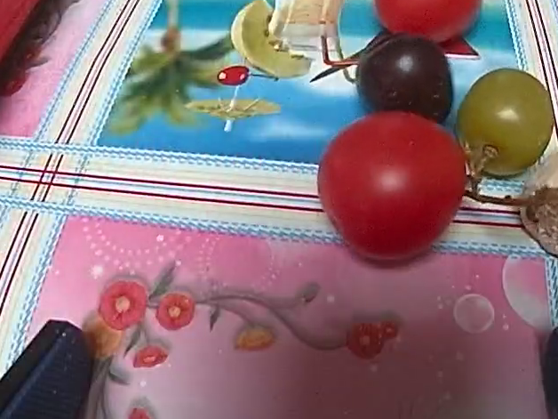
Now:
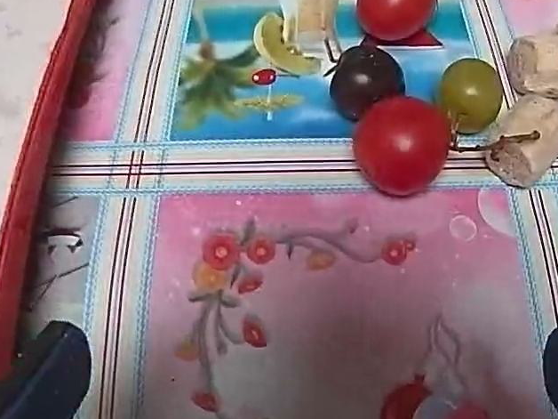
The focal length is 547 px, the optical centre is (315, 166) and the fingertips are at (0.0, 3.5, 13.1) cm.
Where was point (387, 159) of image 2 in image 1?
[364, 201]
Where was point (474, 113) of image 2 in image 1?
[510, 147]
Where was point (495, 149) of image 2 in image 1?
[535, 202]
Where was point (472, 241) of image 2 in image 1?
[485, 333]
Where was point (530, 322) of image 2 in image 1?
out of view
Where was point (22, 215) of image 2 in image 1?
out of view
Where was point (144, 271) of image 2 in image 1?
[24, 313]
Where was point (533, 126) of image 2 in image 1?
out of view
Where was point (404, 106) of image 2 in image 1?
[401, 128]
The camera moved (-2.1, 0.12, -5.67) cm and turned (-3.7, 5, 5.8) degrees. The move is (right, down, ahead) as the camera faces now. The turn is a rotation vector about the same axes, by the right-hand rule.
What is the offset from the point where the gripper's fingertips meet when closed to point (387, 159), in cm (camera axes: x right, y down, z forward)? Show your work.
In image 1: (364, 201)
Lens distortion: small
Without the rotation = (364, 201) rotated by (3.7, -5, -5.8) degrees = (318, 163)
Shift in x = 318 − 387 = -69 px
Pixels from centre = 318 − 315 = 3 px
Depth = (focal length × move right − pixels from centre × move ahead) / shift = (547 × (-2.1) − 3 × (-5.67)) / (-69) = (-1148.7 − (-17.01)) / (-69) = -1131.69 / (-69) = 16.4 cm
Right of the camera = (x − centre x) × depth / focal length = (387 − 315) × 16.4 / 547 = 2.2 cm
Down from the camera = (y − centre y) × depth / focal length = (159 − 166) × 16.4 / 547 = -0.2 cm
From the fingertips = (right, down, depth) − fingertips = (2.2, -0.2, 16.4) − (0.0, 3.5, 13.1) = (2.2, -3.7, 3.3) cm
Would closing now pinch that exact spot? no
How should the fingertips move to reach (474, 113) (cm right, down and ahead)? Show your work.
In image 1: (510, 147)
Lens distortion: small
Without the rotation = (510, 147) rotated by (3.7, -5, -5.8) degrees = (454, 96)
Shift in x = 454 − 474 = -20 px
Pixels from centre = 454 − 315 = 139 px
Depth = (focal length × move right − pixels from centre × move ahead) / shift = (547 × (-2.1) − 139 × (-5.67)) / (-20) = (-1148.7 − (-788.13)) / (-20) = -360.57 / (-20) = 18.0 cm
Right of the camera ≈ 5.5 cm
Down from the camera ≈ -1.8 cm
From the fingertips = (right, down, depth) − fingertips = (5.5, -1.8, 18.0) − (0.0, 3.5, 13.1) = (5.5, -5.3, 4.9) cm
Would closing now pinch that exact spot? no
